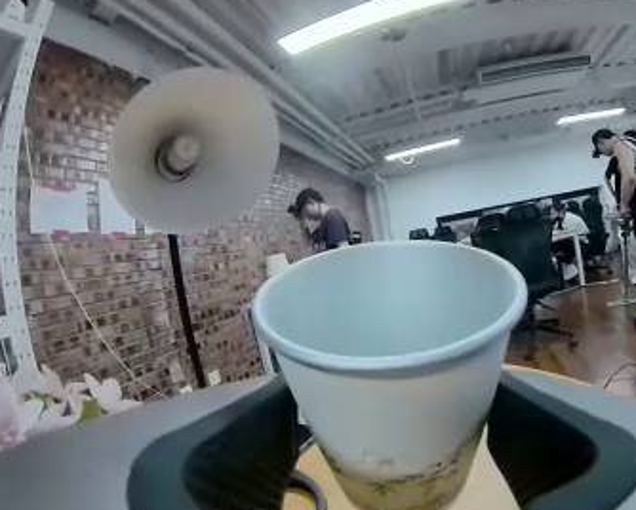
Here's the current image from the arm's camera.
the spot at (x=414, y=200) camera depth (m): 4.79
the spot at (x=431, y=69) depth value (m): 2.66
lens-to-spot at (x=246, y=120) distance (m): 0.23
